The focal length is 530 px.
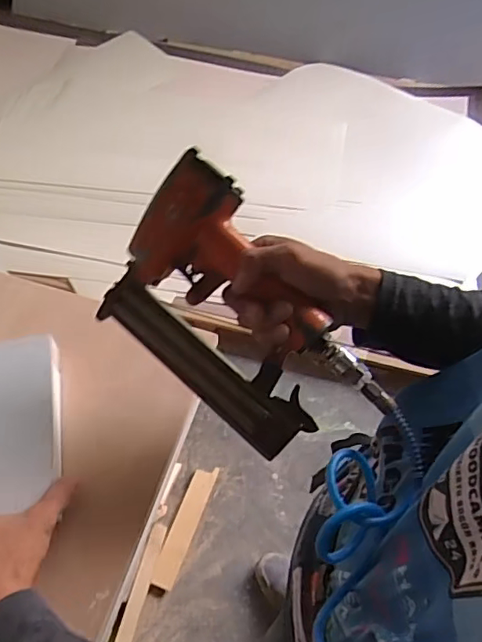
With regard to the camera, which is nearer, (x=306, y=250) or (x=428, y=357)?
(x=306, y=250)

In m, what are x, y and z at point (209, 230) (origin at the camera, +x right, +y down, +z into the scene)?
(-0.028, -0.079, 0.459)

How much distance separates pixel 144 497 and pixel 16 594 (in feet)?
0.479

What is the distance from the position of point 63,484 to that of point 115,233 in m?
1.384

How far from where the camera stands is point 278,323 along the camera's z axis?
1.475 ft

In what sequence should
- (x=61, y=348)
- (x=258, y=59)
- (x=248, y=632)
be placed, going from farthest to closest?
(x=258, y=59) > (x=248, y=632) > (x=61, y=348)

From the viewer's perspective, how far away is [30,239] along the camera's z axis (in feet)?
5.646

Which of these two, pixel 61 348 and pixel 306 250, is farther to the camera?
pixel 61 348

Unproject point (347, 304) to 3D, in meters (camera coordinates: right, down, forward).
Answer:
(0.093, -0.014, 0.466)

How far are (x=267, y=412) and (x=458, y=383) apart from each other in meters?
0.161

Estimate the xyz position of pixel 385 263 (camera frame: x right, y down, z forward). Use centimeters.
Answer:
(48.4, -19.5, 179.9)

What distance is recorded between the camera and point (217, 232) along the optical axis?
460 mm

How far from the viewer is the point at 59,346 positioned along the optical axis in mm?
574

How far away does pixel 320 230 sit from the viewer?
182.0 centimetres

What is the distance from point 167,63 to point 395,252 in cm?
128.1

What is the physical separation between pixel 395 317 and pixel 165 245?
214 mm

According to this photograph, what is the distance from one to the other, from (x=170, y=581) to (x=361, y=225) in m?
1.239

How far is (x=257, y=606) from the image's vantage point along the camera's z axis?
4.116 ft

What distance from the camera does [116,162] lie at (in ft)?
6.506

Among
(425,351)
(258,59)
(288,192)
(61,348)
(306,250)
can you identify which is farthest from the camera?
(258,59)

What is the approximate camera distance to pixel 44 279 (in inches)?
66.09

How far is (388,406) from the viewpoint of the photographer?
17.66 inches

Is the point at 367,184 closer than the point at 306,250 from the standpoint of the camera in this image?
No
